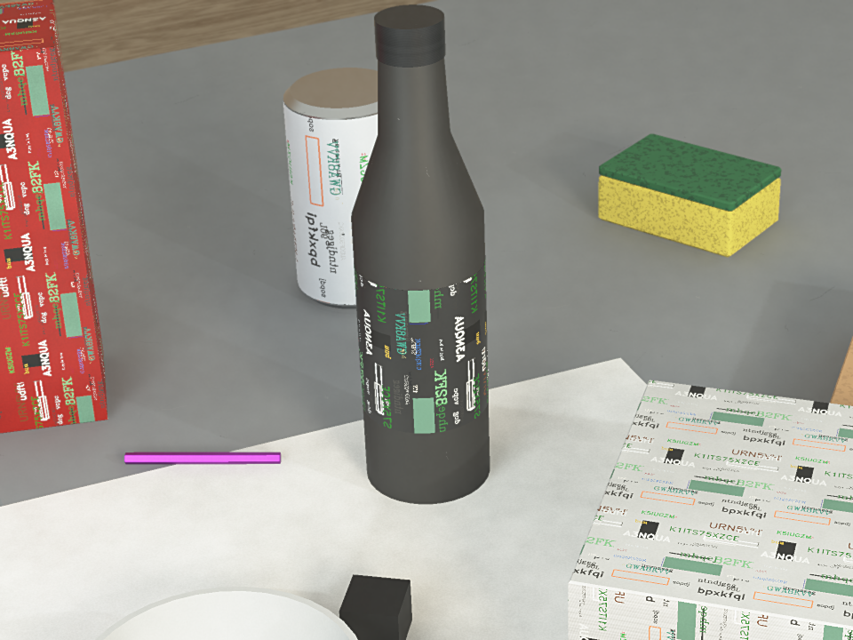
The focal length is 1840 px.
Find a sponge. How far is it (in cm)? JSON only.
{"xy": [689, 194], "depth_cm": 107.1}
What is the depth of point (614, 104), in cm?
127.9
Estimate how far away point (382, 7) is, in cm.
359.9
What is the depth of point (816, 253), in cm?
107.6
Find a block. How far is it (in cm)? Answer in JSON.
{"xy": [378, 608], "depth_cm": 76.8}
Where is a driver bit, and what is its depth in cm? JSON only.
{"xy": [203, 458], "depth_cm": 90.3}
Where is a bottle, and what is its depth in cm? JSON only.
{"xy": [420, 279], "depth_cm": 81.0}
